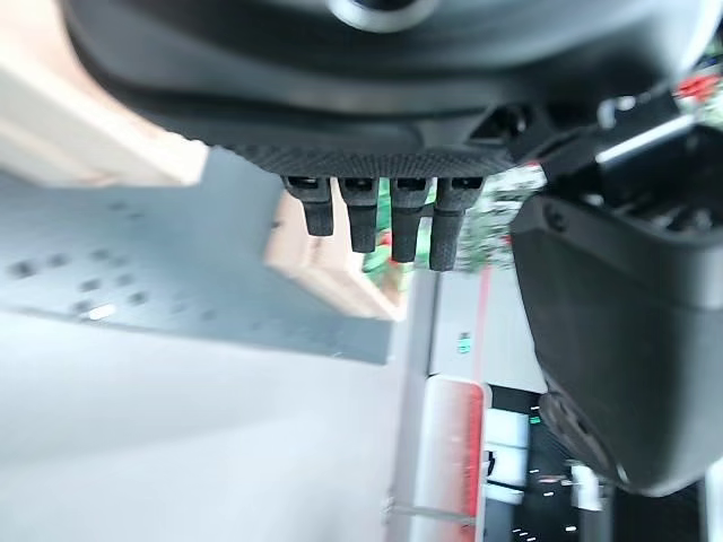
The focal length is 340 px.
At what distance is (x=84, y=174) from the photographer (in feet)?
0.750

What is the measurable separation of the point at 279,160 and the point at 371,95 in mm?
28

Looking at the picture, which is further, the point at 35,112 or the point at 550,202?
the point at 35,112

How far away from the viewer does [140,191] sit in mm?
323

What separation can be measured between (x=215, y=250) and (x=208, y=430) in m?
0.843

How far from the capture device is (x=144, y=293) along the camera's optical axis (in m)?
0.340

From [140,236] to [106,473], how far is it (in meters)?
0.743

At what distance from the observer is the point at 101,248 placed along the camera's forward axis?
0.295 metres

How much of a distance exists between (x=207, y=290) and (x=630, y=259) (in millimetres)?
439

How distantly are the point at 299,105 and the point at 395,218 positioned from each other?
107 mm

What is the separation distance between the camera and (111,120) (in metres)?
0.178

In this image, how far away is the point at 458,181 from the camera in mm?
110

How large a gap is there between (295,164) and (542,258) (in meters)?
0.054

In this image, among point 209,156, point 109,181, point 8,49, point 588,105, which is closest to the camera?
point 588,105

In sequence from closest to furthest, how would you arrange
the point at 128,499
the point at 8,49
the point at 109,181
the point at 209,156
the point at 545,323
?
the point at 545,323, the point at 8,49, the point at 109,181, the point at 209,156, the point at 128,499

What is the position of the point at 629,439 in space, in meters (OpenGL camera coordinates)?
(0.052, -0.032, -0.071)

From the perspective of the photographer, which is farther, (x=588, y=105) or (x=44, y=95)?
(x=44, y=95)

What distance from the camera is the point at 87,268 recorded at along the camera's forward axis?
28.6 centimetres

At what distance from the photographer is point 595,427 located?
0.256 ft

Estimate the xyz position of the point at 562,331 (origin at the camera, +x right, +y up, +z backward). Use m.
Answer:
(0.039, -0.010, -0.073)

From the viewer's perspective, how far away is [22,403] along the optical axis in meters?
0.610

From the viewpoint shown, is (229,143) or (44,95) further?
(44,95)

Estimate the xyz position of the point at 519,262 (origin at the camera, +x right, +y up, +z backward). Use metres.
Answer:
(0.031, 0.005, -0.076)
